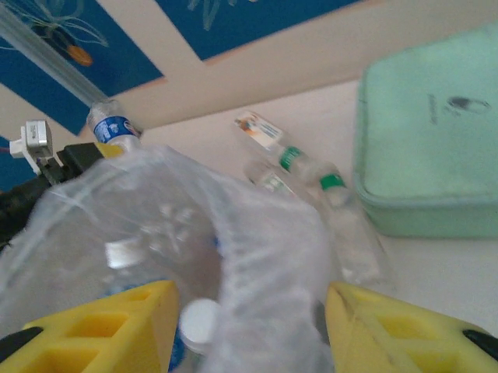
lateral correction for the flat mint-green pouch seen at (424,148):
right 19.5 cm
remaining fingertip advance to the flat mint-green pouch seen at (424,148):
25.8 cm
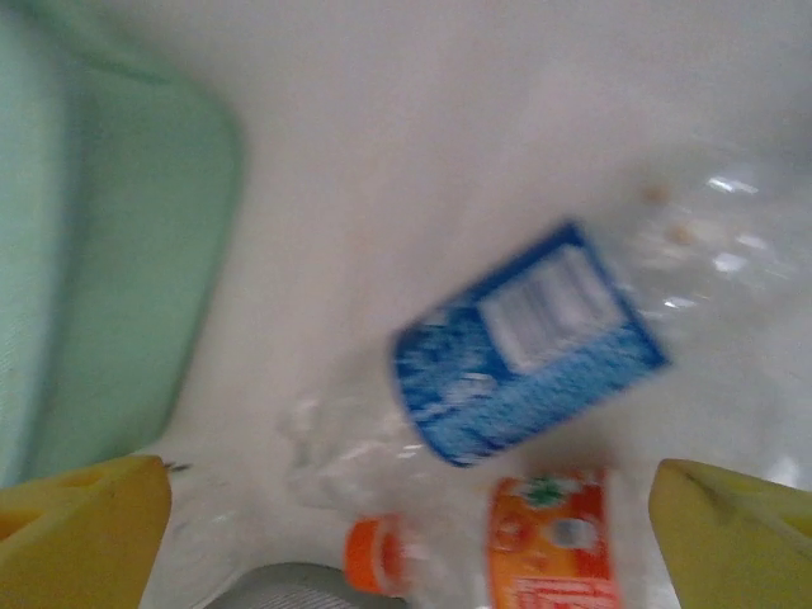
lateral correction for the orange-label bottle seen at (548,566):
right 4.5 cm
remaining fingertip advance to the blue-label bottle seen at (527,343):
6.0 cm
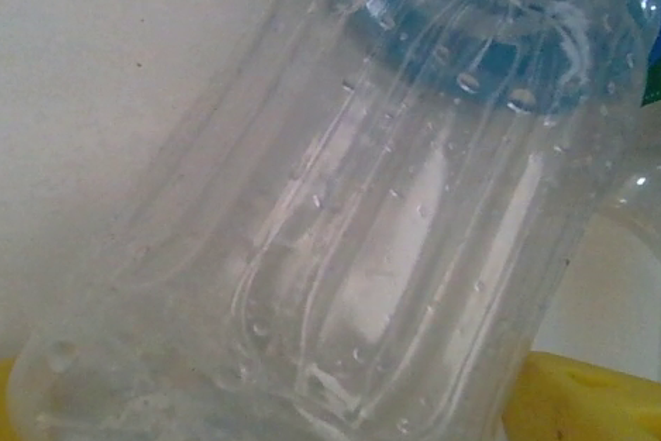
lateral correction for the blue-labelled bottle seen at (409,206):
right 2.6 cm
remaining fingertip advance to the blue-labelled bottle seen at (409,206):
2.7 cm
